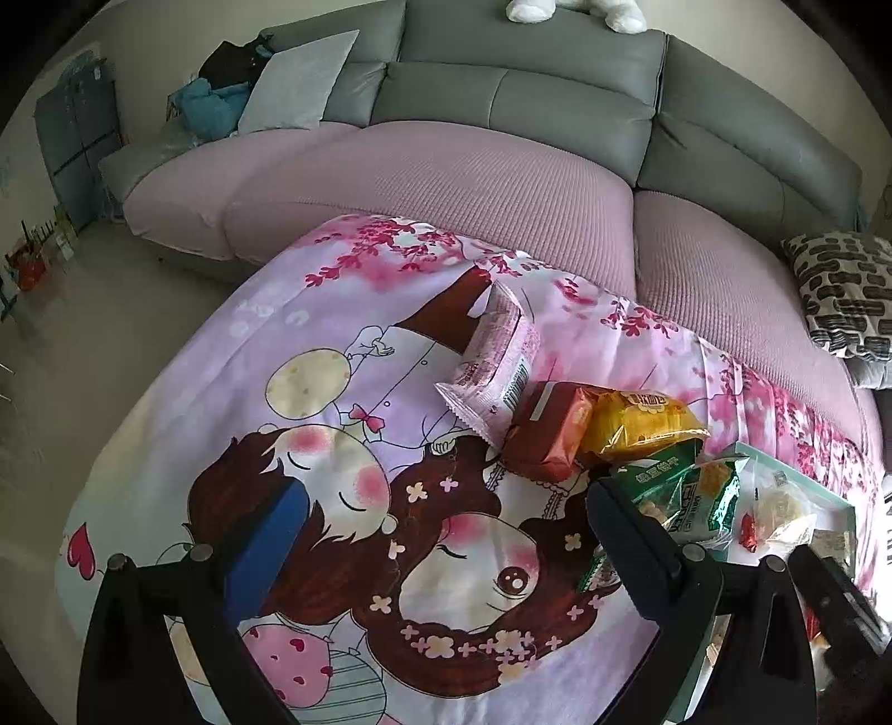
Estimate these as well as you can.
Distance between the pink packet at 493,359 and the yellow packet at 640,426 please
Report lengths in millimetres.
107
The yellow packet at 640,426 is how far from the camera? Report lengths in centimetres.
19.4
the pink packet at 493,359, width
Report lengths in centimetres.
4.7
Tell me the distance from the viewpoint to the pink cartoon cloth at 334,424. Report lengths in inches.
8.8
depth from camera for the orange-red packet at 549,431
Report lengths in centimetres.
19.6
